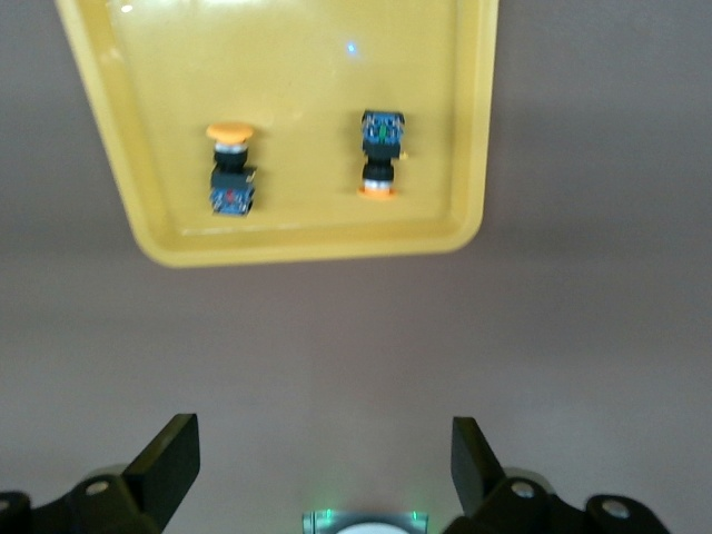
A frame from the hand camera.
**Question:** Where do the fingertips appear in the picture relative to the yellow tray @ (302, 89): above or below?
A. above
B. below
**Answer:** B

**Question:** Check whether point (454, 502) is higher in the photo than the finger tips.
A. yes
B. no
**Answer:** B

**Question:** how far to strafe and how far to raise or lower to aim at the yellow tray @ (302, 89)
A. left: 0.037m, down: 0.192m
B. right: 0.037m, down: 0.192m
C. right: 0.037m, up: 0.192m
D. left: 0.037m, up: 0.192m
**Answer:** D

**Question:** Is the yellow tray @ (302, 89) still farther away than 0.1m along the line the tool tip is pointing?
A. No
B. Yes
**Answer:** B

